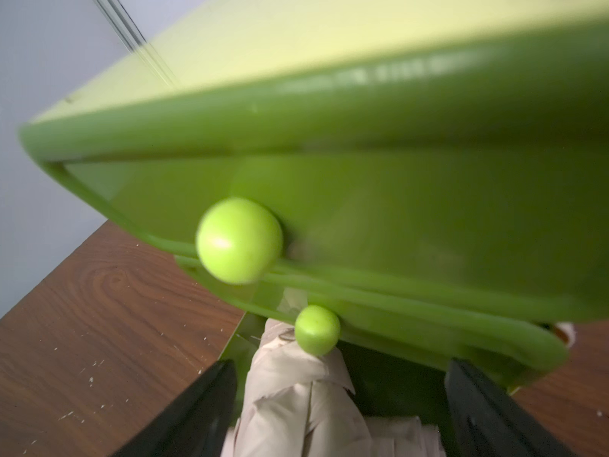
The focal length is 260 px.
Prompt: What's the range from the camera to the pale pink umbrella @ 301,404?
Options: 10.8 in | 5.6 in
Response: 5.6 in

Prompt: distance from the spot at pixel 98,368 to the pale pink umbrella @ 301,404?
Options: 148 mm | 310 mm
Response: 310 mm

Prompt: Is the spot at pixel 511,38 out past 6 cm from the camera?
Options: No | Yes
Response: No

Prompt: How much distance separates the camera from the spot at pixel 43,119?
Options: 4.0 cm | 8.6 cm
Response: 8.6 cm

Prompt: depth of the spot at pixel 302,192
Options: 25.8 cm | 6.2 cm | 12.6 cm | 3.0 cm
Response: 6.2 cm

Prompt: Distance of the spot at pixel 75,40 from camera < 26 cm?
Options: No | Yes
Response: No

